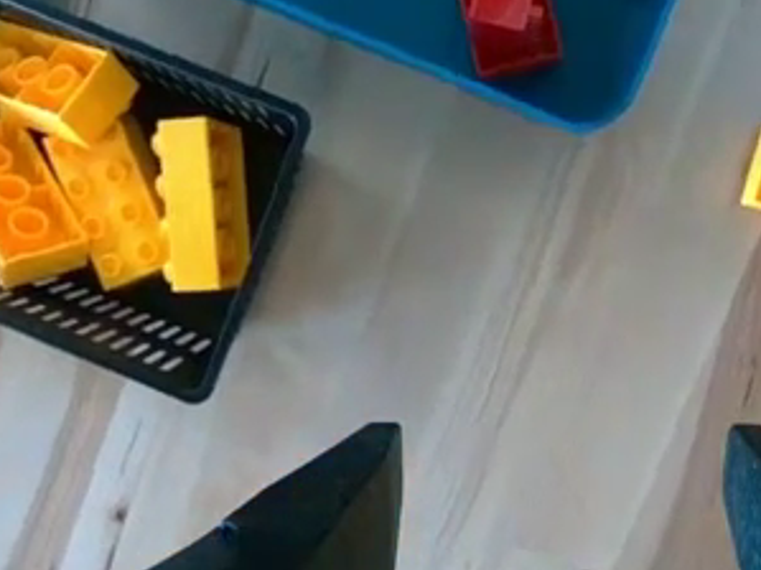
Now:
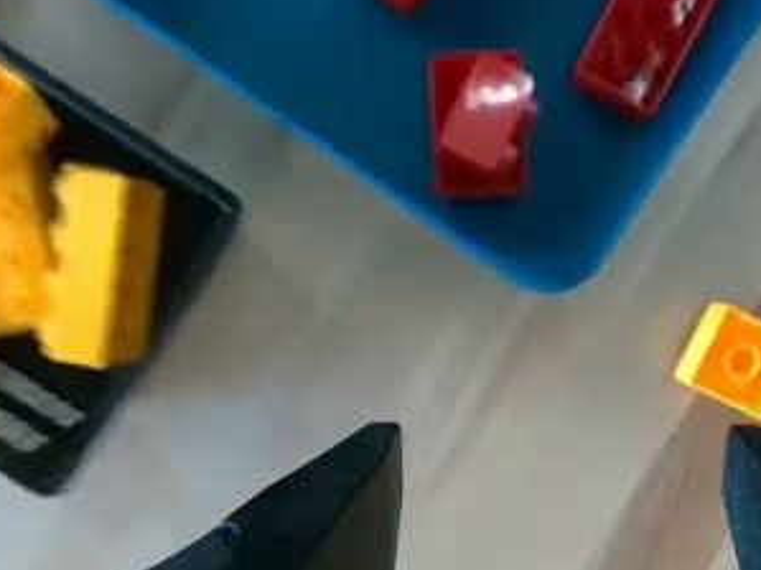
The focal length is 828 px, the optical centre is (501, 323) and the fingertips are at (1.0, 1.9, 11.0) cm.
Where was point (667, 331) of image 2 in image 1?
[726, 161]
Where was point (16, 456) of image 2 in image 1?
[163, 372]
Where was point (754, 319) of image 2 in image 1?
out of view
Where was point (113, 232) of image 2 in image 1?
[203, 170]
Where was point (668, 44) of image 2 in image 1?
out of view
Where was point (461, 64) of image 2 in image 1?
out of view
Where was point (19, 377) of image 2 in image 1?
[155, 320]
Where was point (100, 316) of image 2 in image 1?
[207, 246]
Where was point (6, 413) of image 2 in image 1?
[149, 345]
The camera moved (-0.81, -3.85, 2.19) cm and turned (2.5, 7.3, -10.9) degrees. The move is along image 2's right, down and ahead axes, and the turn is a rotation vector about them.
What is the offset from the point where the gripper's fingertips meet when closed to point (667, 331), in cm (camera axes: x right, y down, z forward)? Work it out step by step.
Match in image 1: (726, 161)
Lens distortion: small
Without the rotation = (726, 161) rotated by (-2.5, -7.3, 10.9) degrees = (637, 236)
Shift in y = 236 - 331 = -95 px
Pixels from centre = 236 - 323 = -87 px
Depth = (focal length · move down - pixels from centre · move ahead) / shift = (828 · (-3.85) - (-87) · 2.19) / (-95) = (-3187.8 - (-190.53)) / (-95) = -2997.27 / (-95) = 31.6 cm
Right of the camera = (x - centre x) · depth / focal length = (667 - 501) · 31.6 / 828 = 6.3 cm
Down from the camera = (y - centre y) · depth / focal length = (331 - 323) · 31.6 / 828 = 0.3 cm
From the fingertips = (right, down, depth) - fingertips = (6.3, 0.3, 31.6) - (1.0, 1.9, 11.0) = (5.3, -1.6, 20.6) cm
Between the fingers? no
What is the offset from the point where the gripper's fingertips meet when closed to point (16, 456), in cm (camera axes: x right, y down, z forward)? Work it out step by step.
Match in image 1: (163, 372)
Lens distortion: small
Without the rotation = (163, 372) rotated by (-2.5, -7.3, 10.9) degrees = (25, 333)
Shift in y = 333 - 456 = -123 px
Pixels from centre = 333 - 323 = 10 px
Depth = (focal length · move down - pixels from centre · move ahead) / shift = (828 · (-3.85) - 10 · 2.19) / (-123) = (-3187.8 - 21.9) / (-123) = -3209.7 / (-123) = 26.1 cm
Right of the camera ≈ -15.5 cm
Down from the camera ≈ 4.2 cm
From the fingertips = (right, down, depth) - fingertips = (-15.5, 4.2, 26.1) - (1.0, 1.9, 11.0) = (-16.5, 2.3, 15.1) cm
Between the fingers? no
